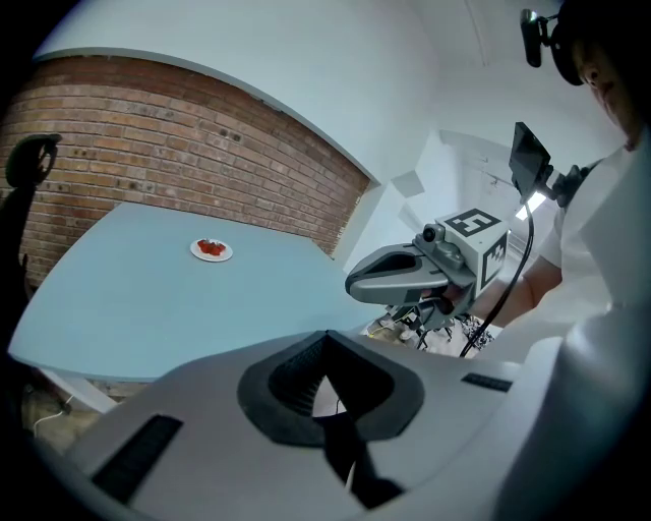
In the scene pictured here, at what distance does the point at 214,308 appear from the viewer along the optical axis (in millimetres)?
301

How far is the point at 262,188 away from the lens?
2.554 feet

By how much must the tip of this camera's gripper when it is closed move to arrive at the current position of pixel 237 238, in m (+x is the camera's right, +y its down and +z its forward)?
(-0.404, -0.140, 0.522)

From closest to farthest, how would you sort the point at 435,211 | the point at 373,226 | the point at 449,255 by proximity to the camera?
the point at 449,255, the point at 373,226, the point at 435,211

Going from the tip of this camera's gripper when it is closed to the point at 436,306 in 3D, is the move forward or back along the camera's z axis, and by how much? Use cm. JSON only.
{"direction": "forward", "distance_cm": 4.3}

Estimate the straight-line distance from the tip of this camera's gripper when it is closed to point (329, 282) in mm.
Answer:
570

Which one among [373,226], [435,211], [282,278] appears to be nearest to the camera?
[282,278]

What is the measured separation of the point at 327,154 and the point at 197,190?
0.76 m

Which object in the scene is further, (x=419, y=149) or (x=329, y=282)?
(x=419, y=149)

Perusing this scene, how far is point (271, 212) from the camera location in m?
0.88

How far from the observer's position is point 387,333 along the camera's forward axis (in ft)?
5.29

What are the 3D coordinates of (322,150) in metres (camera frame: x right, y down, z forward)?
(-0.017, -0.666, 0.833)

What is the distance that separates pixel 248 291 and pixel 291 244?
0.48 m

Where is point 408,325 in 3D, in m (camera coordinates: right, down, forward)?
(1.027, 0.838, 1.688)

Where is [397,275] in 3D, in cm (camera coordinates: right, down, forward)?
(6.8, 1.7, 13.8)

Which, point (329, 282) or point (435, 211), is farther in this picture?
point (435, 211)

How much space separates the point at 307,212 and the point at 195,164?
0.71 meters

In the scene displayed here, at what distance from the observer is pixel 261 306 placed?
0.38m

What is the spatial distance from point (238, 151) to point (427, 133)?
139.3cm

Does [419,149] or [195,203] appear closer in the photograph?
[195,203]

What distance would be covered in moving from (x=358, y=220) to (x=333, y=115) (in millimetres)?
791

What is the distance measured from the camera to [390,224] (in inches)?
54.08

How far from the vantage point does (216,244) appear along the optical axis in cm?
47.4

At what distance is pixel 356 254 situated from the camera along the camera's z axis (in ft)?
4.43

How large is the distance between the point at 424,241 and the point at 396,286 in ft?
0.25

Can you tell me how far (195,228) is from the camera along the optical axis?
1.735 feet

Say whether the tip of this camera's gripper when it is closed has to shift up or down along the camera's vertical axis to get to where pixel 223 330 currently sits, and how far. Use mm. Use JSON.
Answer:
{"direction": "down", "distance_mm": 99}
